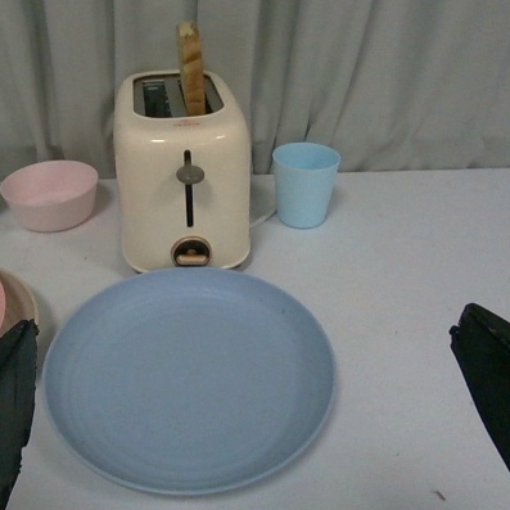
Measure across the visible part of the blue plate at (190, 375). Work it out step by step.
Real size ≈ 21.9 cm
Opposite edges: (44, 381), (333, 381)
Size in pixels = 333 − 44 = 289 px
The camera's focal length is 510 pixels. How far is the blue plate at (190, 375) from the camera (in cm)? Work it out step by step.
Distance from the camera = focal length × real size ÷ size in pixels = 510 × 21.9 ÷ 289 = 38.6 cm
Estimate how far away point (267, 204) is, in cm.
64.9
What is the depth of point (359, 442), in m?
0.363
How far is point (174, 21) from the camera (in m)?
0.596
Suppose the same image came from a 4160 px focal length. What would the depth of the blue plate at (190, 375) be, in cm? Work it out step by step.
Distance from the camera = focal length × real size ÷ size in pixels = 4160 × 21.9 ÷ 289 = 315.2 cm
